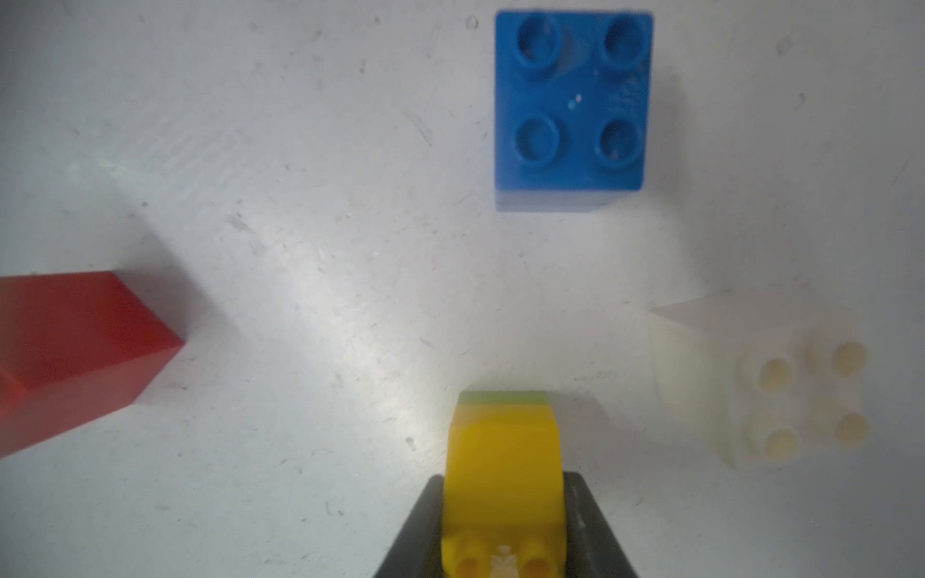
Which way to the white brick at pixel (760, 380) from the tool tip, left or right? Tell me briefly.
right
Robot, how far up or down in your own frame do you need to shift to line up with the yellow brick at pixel (502, 450)? Answer in a sentence.
You need 1.6 centimetres up.
How far laterally do the gripper fingers have to travel to be aligned with the yellow brick at pixel (502, 450)? Tell me briefly.
0.3 centimetres to the right, roughly.
From what the wrist cam shows, up or down to be dead-on the white brick at pixel (760, 380)? Tell me briefly.
Up.
